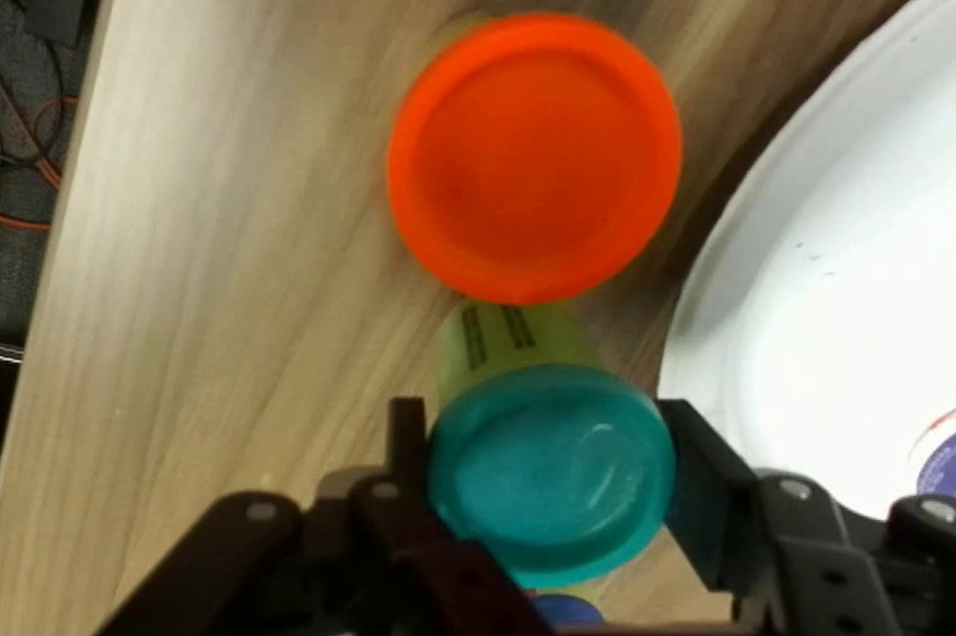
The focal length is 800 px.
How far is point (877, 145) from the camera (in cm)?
18.7
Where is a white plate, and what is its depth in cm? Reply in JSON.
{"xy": [885, 303], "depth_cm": 21.9}
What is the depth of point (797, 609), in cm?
9.0
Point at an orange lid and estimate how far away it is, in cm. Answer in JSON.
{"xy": [535, 155], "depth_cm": 14.0}
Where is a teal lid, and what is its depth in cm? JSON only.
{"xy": [549, 439], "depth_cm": 15.1}
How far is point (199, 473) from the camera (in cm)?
24.2
